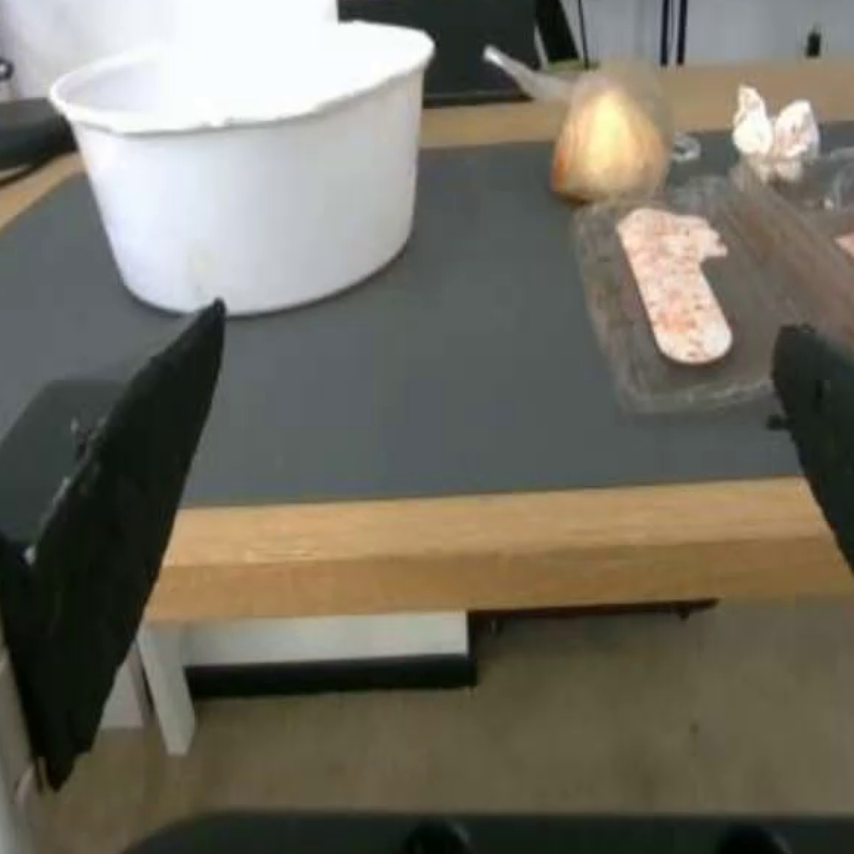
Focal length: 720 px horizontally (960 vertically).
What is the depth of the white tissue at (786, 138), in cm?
47.7
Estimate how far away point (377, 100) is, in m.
0.374
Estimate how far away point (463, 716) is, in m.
1.212
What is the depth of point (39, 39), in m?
0.849
